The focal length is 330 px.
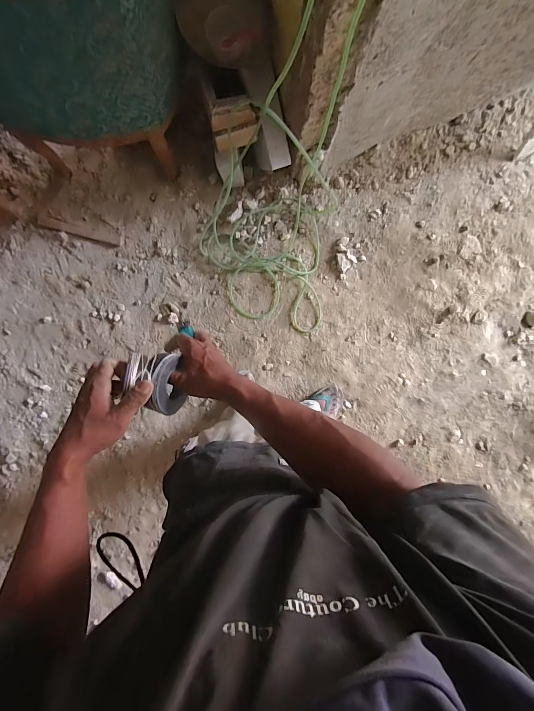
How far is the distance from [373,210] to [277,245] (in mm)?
418

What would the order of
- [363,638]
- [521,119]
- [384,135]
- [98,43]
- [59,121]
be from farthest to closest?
1. [521,119]
2. [384,135]
3. [59,121]
4. [98,43]
5. [363,638]

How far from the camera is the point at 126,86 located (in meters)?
0.791

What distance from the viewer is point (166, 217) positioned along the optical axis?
4.282 feet

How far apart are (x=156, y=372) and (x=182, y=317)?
0.939m

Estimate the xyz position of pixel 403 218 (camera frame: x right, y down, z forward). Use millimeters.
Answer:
(560, -562, 1338)

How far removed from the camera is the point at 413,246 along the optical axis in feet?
4.419

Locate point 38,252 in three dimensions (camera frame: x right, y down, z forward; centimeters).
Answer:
(-88.5, -39.9, 126.6)

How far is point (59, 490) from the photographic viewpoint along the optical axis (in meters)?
0.354

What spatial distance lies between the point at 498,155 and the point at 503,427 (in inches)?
44.69

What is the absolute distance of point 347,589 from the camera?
21.1cm

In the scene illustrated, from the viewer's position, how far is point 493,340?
1.393 m

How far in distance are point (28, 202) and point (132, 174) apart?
41.4 centimetres

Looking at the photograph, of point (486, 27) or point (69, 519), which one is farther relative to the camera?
point (486, 27)

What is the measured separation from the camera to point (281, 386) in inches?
53.84

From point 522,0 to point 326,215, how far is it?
718 mm

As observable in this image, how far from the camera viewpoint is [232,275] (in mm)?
1324

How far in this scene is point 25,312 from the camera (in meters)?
1.292

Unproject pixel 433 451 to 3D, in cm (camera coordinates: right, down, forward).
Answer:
(71.1, 40.8, 139.3)

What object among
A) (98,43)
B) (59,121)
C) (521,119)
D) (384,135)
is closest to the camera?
(98,43)

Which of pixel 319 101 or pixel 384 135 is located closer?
pixel 319 101

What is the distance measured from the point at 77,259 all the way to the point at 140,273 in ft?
0.812

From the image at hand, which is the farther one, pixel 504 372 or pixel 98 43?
pixel 504 372
